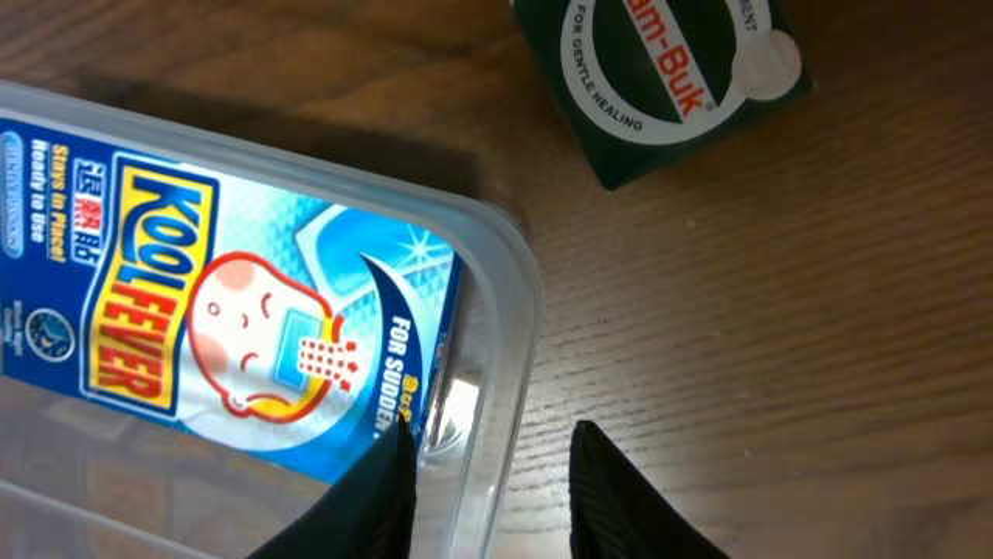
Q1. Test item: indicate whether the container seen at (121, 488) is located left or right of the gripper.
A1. Left.

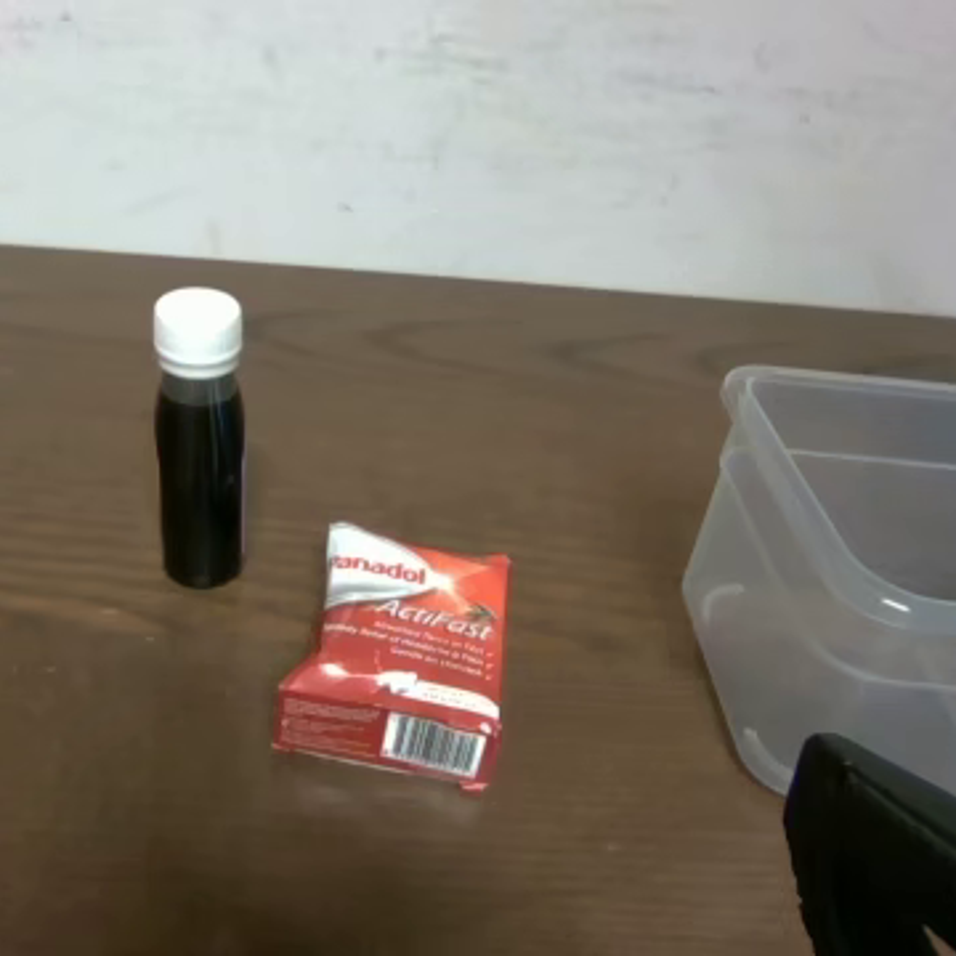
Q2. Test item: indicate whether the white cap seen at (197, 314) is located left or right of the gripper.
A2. Left.

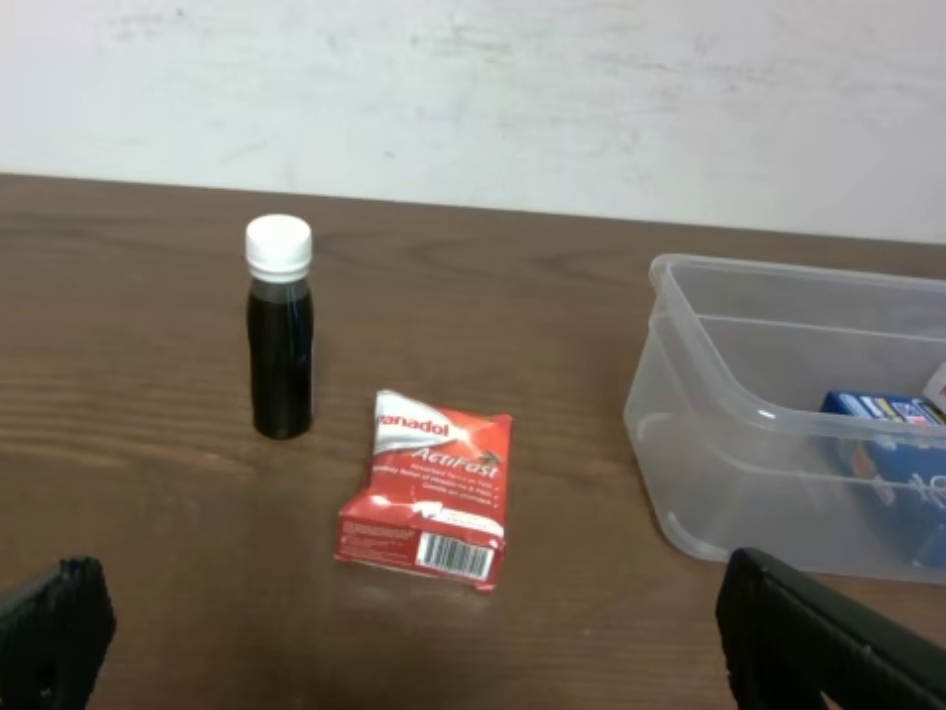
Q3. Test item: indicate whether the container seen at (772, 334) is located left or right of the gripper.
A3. Right.

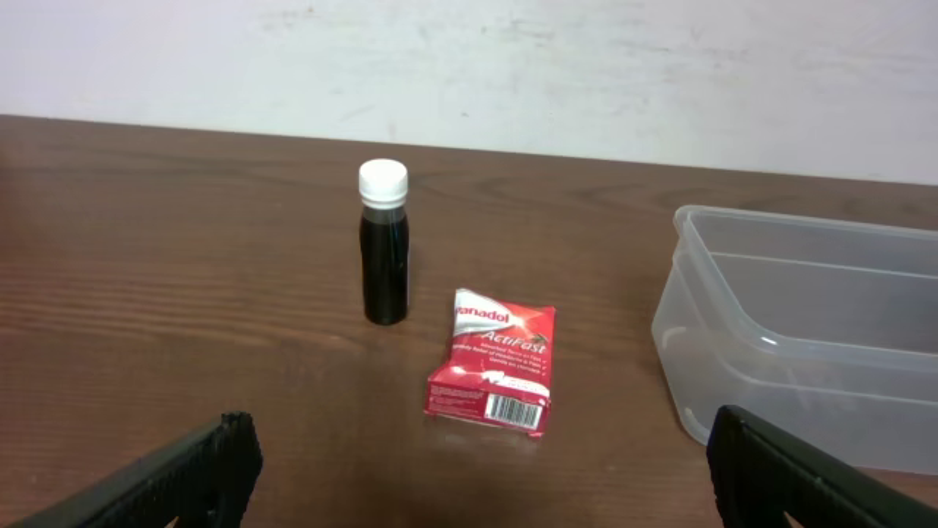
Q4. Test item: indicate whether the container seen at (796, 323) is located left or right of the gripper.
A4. Right.

